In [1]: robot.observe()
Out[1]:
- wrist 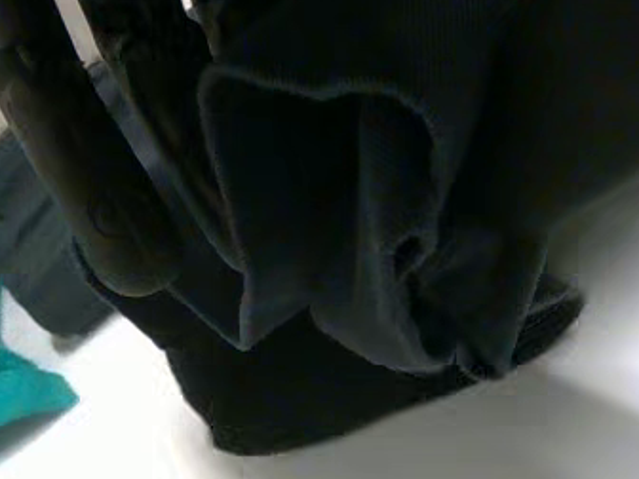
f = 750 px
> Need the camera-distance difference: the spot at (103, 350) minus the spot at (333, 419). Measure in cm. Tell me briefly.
The gap is 9cm.
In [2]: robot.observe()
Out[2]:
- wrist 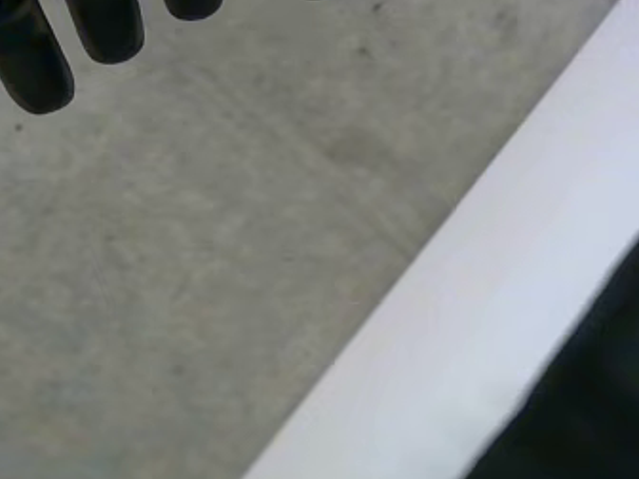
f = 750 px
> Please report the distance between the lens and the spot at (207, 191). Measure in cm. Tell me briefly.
That's 62cm.
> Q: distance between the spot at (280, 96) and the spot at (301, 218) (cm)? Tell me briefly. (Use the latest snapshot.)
Close to 10cm.
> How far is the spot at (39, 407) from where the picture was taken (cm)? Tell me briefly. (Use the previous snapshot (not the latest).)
Approximately 27cm.
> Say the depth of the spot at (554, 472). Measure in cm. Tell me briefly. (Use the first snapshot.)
Its depth is about 17cm.
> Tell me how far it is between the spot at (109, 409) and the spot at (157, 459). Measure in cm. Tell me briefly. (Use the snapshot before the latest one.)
Estimated: 4cm.
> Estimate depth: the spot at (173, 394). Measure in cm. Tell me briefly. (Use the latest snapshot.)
Its depth is about 62cm.
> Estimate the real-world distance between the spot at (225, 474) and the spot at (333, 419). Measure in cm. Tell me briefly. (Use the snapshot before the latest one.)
It comes to 4cm.
